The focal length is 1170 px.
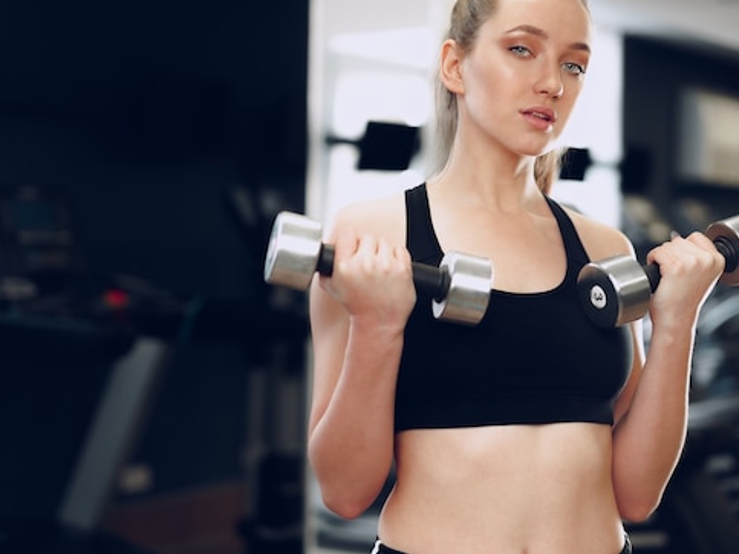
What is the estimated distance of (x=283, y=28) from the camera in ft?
17.9

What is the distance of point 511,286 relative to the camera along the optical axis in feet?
4.12

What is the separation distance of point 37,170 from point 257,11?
1.44 m

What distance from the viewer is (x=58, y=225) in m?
4.01

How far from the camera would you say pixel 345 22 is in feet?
11.0

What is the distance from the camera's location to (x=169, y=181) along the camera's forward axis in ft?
16.1

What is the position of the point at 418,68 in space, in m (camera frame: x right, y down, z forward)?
(0.13, -0.56, 3.12)

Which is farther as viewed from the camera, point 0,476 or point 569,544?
point 0,476

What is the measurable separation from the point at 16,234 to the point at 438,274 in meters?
2.98

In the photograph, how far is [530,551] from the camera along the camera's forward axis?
4.00 ft

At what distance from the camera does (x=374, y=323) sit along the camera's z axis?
3.77 feet

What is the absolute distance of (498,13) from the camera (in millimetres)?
1255

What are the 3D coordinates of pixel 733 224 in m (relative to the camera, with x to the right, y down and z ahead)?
(0.42, -0.06, 1.35)

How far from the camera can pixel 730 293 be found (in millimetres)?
5670

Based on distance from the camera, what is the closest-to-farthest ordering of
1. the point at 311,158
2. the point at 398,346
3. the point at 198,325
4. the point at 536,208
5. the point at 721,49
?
the point at 398,346, the point at 536,208, the point at 311,158, the point at 198,325, the point at 721,49

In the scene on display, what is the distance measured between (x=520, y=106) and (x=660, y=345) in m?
0.30

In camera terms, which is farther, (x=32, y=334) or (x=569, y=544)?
(x=32, y=334)

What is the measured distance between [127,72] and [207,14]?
1.76 ft

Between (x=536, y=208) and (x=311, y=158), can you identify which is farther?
(x=311, y=158)

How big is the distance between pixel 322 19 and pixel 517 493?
2.41 meters

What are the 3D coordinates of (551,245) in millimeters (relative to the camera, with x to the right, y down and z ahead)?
(208, -36, 1334)

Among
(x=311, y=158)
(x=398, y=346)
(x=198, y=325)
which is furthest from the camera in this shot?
(x=198, y=325)

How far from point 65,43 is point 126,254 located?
86cm
